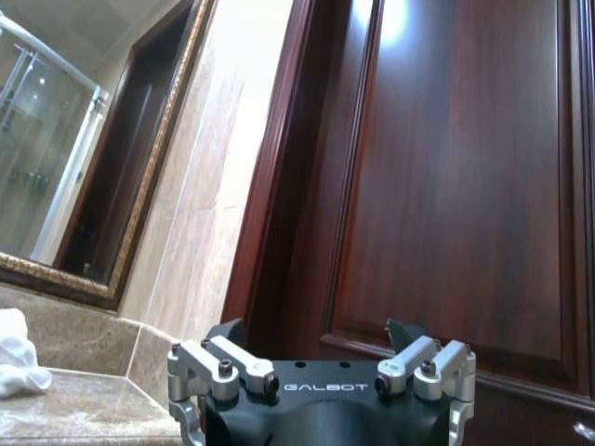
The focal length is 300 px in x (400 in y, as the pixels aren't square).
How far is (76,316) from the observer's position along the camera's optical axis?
76.5 centimetres

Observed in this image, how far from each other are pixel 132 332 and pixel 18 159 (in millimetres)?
1180

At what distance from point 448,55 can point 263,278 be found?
1.830 ft

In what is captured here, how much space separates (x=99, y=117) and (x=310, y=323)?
6.386ft

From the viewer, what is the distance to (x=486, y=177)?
54.0 cm

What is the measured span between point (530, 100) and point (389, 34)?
38.5 centimetres

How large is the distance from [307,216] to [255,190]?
141 millimetres

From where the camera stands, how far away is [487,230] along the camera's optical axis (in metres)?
0.511

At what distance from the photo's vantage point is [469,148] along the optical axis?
0.575 meters

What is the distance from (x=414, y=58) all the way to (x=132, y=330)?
922 mm

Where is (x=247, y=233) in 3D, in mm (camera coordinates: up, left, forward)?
(-13, 118, 705)

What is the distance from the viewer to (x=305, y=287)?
27.83 inches

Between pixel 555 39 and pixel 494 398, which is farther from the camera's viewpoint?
pixel 555 39

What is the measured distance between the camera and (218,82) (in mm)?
1098

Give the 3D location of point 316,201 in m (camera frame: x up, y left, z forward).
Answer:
(0.048, -0.047, 0.775)

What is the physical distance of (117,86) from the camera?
179.6cm

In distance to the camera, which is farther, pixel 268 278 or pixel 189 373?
pixel 268 278

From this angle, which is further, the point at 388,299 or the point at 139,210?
the point at 139,210

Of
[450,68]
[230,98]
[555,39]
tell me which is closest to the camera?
[555,39]

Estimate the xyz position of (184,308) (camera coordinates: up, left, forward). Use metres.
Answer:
(-0.158, 0.293, 0.777)

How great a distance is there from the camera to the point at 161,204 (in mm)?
970

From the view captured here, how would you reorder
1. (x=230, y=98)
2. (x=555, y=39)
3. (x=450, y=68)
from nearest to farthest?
(x=555, y=39) → (x=450, y=68) → (x=230, y=98)

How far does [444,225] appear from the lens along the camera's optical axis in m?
0.558
